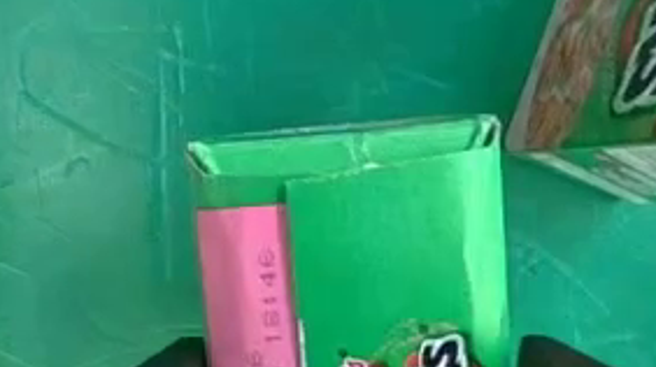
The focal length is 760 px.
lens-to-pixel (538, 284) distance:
22.8 centimeters.
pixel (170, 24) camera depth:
21.4 centimeters.
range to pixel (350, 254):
9.4 centimeters.
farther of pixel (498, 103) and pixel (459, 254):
Pixel (498, 103).
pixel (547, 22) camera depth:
23.0 centimeters.
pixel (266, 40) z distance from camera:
21.8 centimeters.
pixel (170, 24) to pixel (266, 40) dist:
2.7 centimeters.
